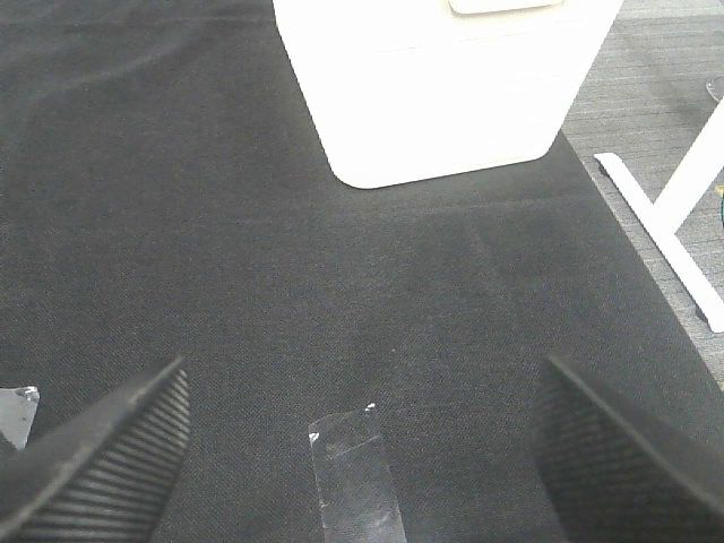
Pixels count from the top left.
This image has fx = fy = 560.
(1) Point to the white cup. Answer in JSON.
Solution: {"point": null}
(2) Report the depth value at the white box @ (441, 92). (Unit: centimetres) Answer in JSON.
Solution: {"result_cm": 41.8}
(3) At which pixel can you see a white table leg, and how far away, in centimetres? Answer in JSON.
Solution: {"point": [664, 221], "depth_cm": 133.8}
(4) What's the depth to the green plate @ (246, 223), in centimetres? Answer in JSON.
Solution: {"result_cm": null}
(5) Point (187, 272) closer than 94 cm to the lens? Answer in JSON.
Solution: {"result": true}
